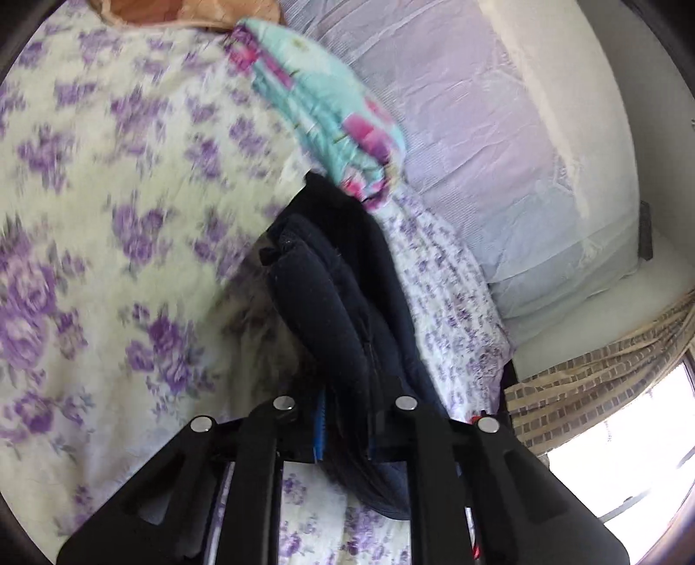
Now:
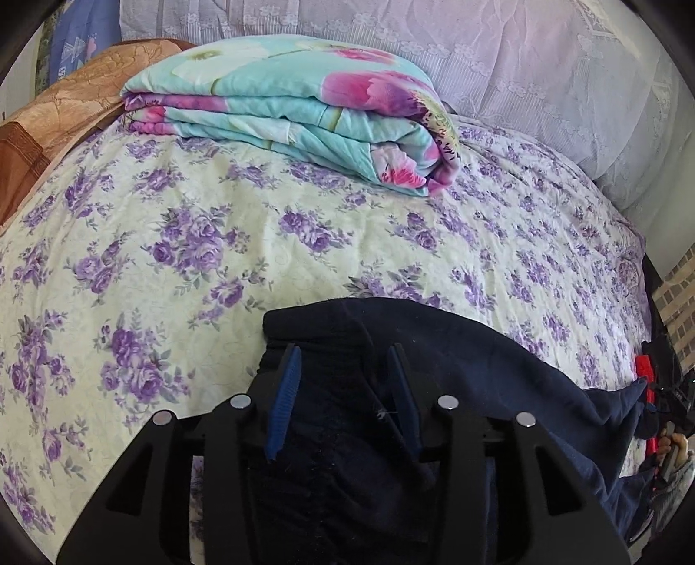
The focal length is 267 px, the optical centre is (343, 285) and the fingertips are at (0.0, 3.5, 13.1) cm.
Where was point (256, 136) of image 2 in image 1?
[292, 117]
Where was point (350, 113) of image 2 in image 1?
[350, 139]
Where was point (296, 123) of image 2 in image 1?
[319, 125]
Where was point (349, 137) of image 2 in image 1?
[340, 151]
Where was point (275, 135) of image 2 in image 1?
[304, 123]
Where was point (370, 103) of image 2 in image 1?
[364, 141]
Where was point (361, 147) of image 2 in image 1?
[342, 160]
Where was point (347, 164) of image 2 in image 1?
[328, 164]
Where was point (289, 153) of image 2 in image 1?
[303, 138]
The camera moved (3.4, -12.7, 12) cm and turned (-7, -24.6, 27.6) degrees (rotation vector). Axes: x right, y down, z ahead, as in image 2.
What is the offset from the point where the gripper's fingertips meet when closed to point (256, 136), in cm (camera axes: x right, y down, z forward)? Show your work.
Same point in image 1: (292, 117)
Lens distortion: too large to triangulate
Depth ~ 24.1 cm
Right of the camera ~ -9.3 cm
Down from the camera ~ -15.8 cm
Offset = (right, down, depth) - fingertips = (-9.3, -15.8, 24.1) - (0.0, 3.5, 13.1) = (-9.3, -19.3, 11.0) cm
Is that point where the fingertips would close? no
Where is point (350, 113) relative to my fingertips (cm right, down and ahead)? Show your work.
Same point in image 1: (350, 139)
Lens distortion: too large to triangulate
Depth ~ 22.5 cm
Right of the camera ~ 0.7 cm
Down from the camera ~ -17.1 cm
Offset = (right, down, depth) - fingertips = (0.7, -17.1, 22.5) - (0.0, 3.5, 13.1) = (0.7, -20.6, 9.4) cm
Is that point where the fingertips would close? no
